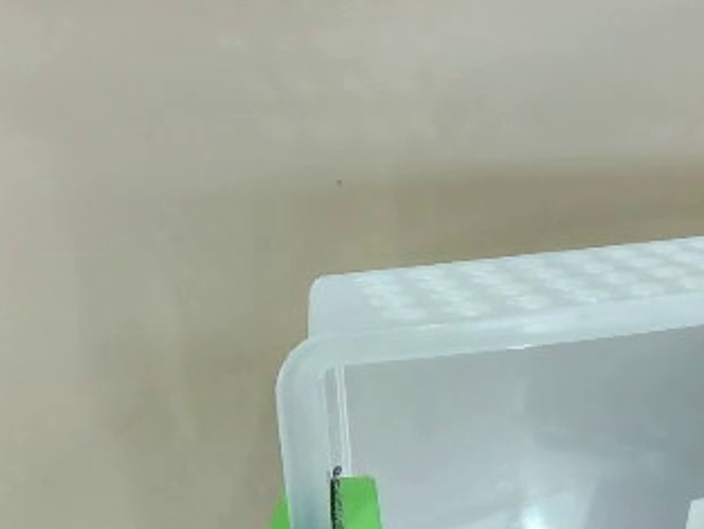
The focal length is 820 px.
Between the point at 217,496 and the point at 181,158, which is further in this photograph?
the point at 217,496

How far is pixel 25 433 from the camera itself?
226 mm

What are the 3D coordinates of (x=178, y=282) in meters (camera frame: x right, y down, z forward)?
(-0.046, 0.005, 0.215)

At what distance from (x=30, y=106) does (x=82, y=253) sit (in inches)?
1.65

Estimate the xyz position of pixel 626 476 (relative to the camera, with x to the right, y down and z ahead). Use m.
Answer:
(0.083, 0.063, 0.230)

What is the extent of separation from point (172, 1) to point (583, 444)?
167mm

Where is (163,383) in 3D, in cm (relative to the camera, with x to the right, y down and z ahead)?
(-5.3, 3.4, 22.3)

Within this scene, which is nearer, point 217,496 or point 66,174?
point 66,174

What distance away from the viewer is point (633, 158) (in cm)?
21.1

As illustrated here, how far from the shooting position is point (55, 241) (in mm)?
211

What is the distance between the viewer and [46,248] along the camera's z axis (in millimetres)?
211

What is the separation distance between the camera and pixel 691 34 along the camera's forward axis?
20.2 cm

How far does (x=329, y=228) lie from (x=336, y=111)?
3.1cm

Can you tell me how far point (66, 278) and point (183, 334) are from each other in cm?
3.6

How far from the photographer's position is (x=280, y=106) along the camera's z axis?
20.4 centimetres

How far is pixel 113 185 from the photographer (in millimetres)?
208

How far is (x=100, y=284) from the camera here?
0.704 ft

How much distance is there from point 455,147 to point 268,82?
51 mm

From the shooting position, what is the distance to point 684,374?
0.220 m

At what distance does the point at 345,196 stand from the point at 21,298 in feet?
0.310
